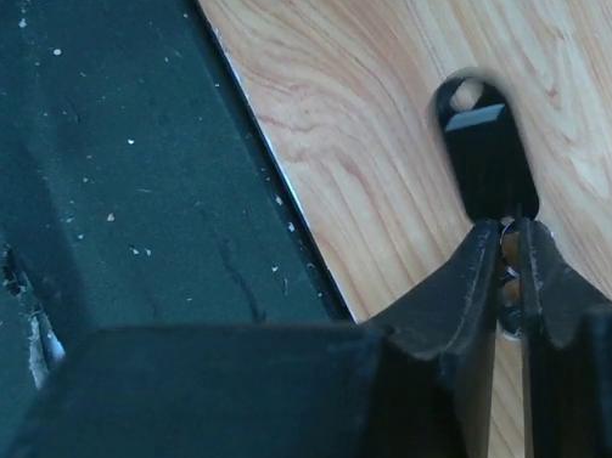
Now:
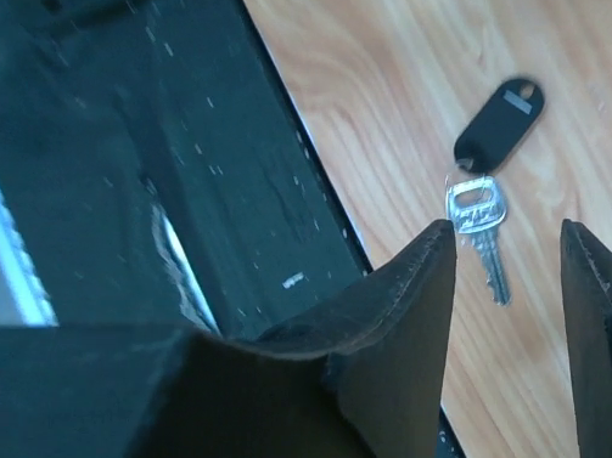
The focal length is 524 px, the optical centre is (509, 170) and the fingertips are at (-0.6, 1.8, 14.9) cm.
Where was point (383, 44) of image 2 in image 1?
[410, 59]
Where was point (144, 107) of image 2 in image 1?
[14, 148]
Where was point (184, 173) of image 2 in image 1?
[83, 253]
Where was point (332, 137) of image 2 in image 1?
[330, 200]
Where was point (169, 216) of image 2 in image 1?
[57, 330]
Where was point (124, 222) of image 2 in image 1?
out of view
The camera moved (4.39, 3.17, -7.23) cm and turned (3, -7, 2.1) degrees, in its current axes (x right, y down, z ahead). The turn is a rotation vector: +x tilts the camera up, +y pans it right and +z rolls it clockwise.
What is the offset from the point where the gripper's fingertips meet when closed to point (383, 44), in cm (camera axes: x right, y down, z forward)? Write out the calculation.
Same point in image 1: (410, 59)
Lens distortion: small
Corrected for the turn = (410, 59) rotated by (-3, 7, -2.1) degrees = (472, 91)
Parallax in x = 472 - 383 = 89 px
Pixels from centre = 472 - 509 = -37 px
Depth = (focal length * move right - pixels from centre * move ahead) / parallax = (524 * 4.39 - (-37) * (-7.23)) / 89 = (2300.36 - 267.51) / 89 = 2032.85 / 89 = 22.8 cm
Right of the camera = (x - centre x) * depth / focal length = (383 - 509) * 22.8 / 524 = -5.5 cm
Down from the camera = (y - centre y) * depth / focal length = (44 - 170) * 22.8 / 524 = -5.5 cm
From the fingertips = (right, down, depth) - fingertips = (-5.5, -5.5, 22.8) - (-0.6, 1.8, 14.9) = (-4.9, -7.3, 7.9) cm
Is that point where the fingertips would close? no
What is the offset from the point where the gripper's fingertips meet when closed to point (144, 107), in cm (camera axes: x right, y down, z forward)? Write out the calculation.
Same point in image 1: (14, 148)
Lens distortion: small
Corrected for the turn = (14, 148) rotated by (-3, 7, -2.1) degrees = (123, 192)
Parallax in y = 192 - 107 = 85 px
Pixels from centre = 192 - 170 = 22 px
Depth = (focal length * move down - pixels from centre * move ahead) / parallax = (524 * 3.17 - 22 * (-7.23)) / 85 = (1661.08 - (-159.06)) / 85 = 1820.14 / 85 = 21.4 cm
Right of the camera ≈ -15.1 cm
Down from the camera ≈ -2.6 cm
From the fingertips = (right, down, depth) - fingertips = (-15.1, -2.6, 21.4) - (-0.6, 1.8, 14.9) = (-14.5, -4.4, 6.5) cm
Is that point where the fingertips would close? no
